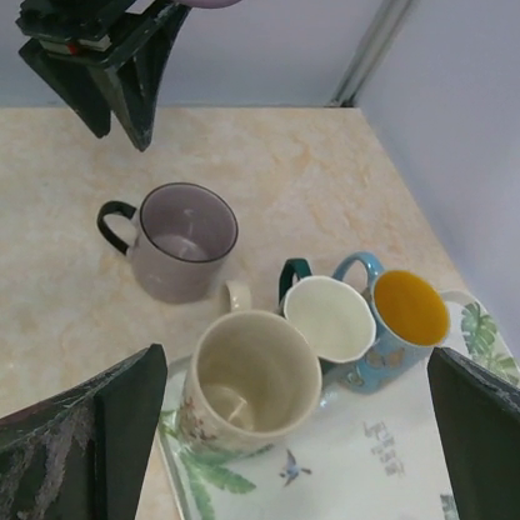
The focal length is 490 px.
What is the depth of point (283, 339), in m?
0.37
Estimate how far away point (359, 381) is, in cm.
49.3
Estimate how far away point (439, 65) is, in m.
0.67
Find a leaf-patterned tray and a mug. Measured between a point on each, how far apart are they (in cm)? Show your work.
Leaf-patterned tray: pixel (344, 505), depth ≈ 45.6 cm
Mug: pixel (186, 228), depth ≈ 49.6 cm
Offset in the image plane ≈ 30.7 cm
Depth offset = 49.6 - 45.6 = 4.0 cm
Total distance = sqrt(offset in the image plane^2 + depth offset^2) = sqrt(30.7^2 + 4.0^2) = 31.0 cm
